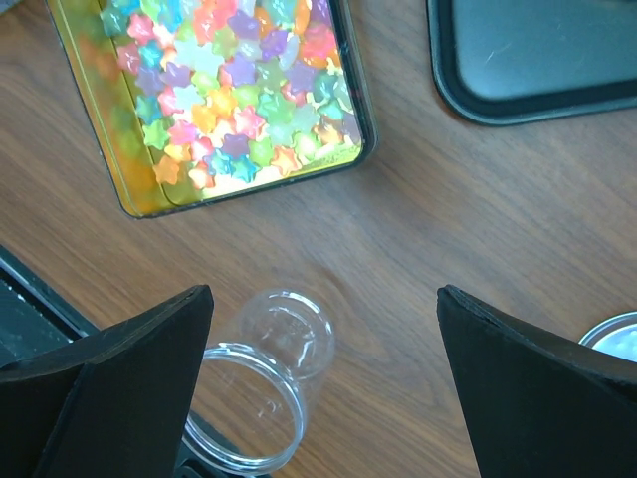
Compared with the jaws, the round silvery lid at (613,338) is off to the right.
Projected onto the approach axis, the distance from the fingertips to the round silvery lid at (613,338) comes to 3.3 cm.
